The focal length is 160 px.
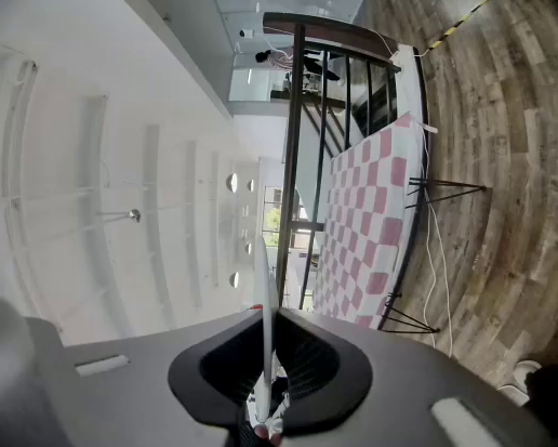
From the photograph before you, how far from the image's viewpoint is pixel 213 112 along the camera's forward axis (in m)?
2.427

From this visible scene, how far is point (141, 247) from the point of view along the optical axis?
2629 mm

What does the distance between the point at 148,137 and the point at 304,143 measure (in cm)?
302.8

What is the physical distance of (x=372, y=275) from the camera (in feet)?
1.581

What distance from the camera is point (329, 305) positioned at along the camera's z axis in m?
0.813

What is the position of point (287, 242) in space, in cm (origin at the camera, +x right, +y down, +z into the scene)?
(5.7, 13.7, 114.7)

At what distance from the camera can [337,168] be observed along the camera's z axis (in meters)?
0.845

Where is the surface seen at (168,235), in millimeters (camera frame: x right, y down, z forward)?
(-2571, 271, 3385)

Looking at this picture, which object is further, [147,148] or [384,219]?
[147,148]

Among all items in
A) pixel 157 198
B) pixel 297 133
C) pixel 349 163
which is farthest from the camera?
pixel 157 198

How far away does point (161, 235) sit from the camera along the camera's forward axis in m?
3.157

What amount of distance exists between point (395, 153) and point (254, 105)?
3631 mm

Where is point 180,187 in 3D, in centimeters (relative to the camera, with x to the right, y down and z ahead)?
(-247.1, -90.2, 370.7)

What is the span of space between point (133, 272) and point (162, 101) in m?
2.972

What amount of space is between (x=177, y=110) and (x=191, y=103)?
372mm

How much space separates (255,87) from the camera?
330.5 cm

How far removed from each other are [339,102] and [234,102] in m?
2.214

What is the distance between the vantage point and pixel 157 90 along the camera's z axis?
155.5cm

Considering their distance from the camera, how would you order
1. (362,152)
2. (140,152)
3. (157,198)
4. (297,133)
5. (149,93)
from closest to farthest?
(362,152) < (297,133) < (149,93) < (140,152) < (157,198)

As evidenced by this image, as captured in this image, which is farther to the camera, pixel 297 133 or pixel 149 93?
pixel 149 93

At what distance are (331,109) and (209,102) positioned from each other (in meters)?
1.915

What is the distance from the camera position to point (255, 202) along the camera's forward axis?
6182 mm

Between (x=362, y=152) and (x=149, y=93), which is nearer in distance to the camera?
(x=362, y=152)
